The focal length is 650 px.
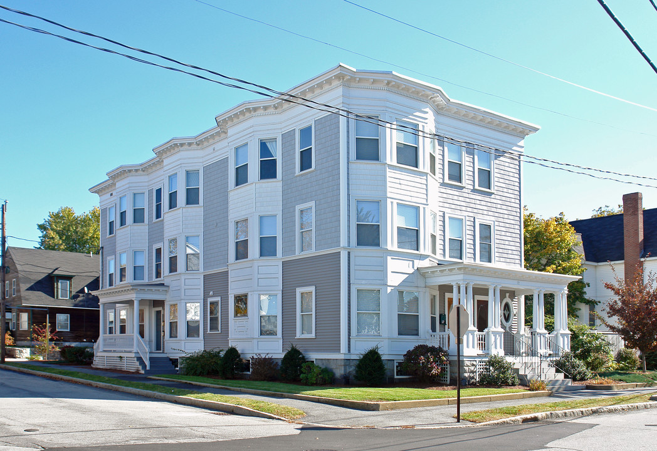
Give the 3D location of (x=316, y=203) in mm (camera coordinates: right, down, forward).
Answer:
(-434, -832, 24281)

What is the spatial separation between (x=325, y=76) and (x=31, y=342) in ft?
113

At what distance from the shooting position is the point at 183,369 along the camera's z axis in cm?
2725

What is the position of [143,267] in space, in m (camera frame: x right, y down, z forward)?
(-9.87, 2.26, 34.72)

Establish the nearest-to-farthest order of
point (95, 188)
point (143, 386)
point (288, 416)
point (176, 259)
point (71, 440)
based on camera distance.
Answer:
1. point (71, 440)
2. point (288, 416)
3. point (143, 386)
4. point (176, 259)
5. point (95, 188)

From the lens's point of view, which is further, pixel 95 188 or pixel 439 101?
pixel 95 188

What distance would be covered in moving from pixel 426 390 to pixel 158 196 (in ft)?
64.8

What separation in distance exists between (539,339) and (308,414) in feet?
42.0

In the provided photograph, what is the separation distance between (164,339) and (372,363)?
46.0ft

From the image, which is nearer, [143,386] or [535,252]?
[143,386]

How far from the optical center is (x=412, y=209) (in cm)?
2436

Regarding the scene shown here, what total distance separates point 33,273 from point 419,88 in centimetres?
3789

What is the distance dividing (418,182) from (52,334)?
114ft

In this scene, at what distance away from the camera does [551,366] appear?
24.3 m

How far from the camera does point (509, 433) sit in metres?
13.1

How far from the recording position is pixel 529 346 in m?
24.9

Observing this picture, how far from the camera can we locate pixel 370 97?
23.7 meters

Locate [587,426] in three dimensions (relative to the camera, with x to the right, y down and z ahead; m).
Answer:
(5.50, 4.29, 13.82)

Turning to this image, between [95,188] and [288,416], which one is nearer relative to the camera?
[288,416]

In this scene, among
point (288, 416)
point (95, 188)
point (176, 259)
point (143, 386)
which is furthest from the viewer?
point (95, 188)

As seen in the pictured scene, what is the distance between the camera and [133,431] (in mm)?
12344

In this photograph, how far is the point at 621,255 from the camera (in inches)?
1663

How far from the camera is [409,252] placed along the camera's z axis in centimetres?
2383
